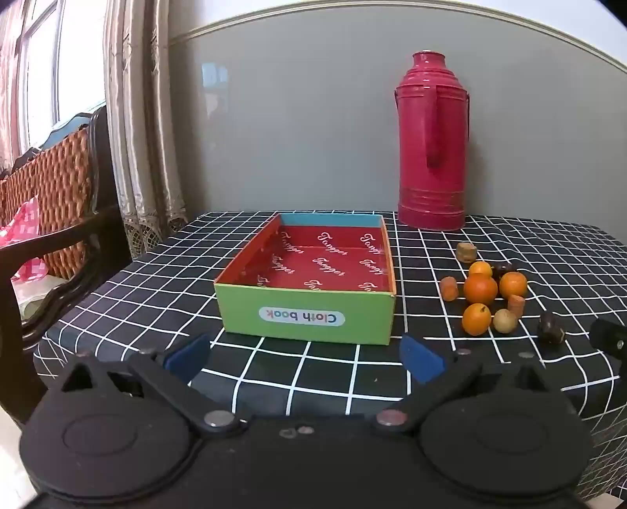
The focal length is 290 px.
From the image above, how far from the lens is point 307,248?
0.469 metres

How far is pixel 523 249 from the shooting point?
1.379 ft

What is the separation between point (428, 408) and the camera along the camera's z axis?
0.061m

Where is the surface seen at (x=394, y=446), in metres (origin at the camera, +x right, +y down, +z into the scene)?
(0.018, 0.037, 0.050)

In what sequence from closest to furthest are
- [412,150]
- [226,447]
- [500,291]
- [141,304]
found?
[226,447], [500,291], [141,304], [412,150]

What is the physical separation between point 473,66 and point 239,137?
0.610 metres

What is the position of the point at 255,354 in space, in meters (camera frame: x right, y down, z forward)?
(-0.047, 0.081, 0.256)

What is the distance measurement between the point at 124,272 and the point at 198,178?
40.4 cm

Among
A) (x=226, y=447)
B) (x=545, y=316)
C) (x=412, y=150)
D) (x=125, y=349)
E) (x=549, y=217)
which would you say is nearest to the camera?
(x=226, y=447)

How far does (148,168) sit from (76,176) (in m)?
0.304

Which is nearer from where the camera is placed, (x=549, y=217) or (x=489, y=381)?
(x=489, y=381)

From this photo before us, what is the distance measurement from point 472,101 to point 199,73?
0.692 metres

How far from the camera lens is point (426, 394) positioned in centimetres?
6.6

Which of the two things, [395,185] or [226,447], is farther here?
[395,185]

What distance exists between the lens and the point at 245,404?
207mm

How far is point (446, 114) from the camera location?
0.425 metres

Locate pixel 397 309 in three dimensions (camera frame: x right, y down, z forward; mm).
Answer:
(100, 48, 311)

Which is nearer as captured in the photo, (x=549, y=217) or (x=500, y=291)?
(x=500, y=291)

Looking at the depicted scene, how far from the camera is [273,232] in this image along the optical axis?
43.5 centimetres

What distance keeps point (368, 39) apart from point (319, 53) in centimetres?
12.1

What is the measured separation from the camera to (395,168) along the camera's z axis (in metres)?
0.627

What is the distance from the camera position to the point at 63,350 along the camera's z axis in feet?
0.848

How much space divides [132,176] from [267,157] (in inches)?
13.82
